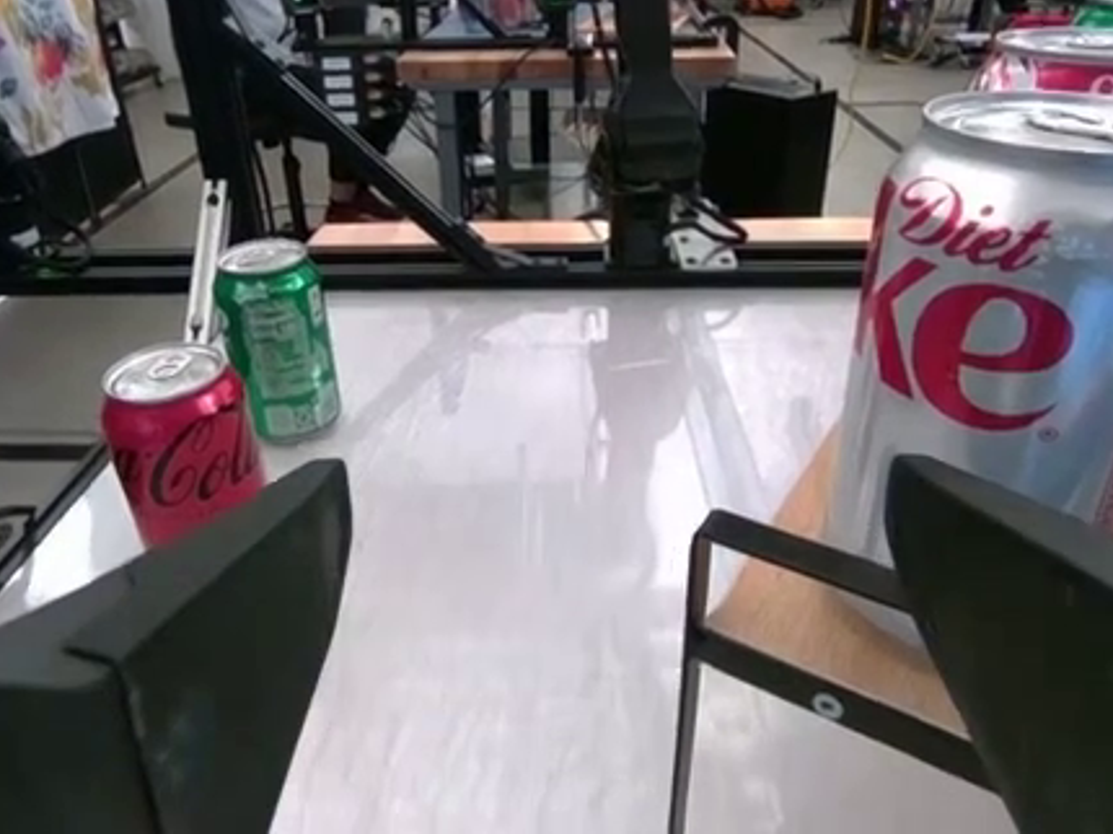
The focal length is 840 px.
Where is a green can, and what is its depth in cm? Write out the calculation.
Position in the image: (267, 288)
Edges: (255, 241), (304, 437)
Span in pixels = √((304 − 255)² + (437 − 241)²) = 202 px
Real span ≈ 13.3 cm
Distance from the camera = focal length × real span / span in pixels = 840 × 13.3 / 202 = 55.3 cm
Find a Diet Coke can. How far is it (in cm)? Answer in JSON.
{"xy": [1054, 249], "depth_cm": 14.7}
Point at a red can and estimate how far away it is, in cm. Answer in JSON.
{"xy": [174, 394], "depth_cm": 38.2}
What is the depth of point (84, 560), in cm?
48.1
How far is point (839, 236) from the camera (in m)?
0.874
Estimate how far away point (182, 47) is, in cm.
71.6
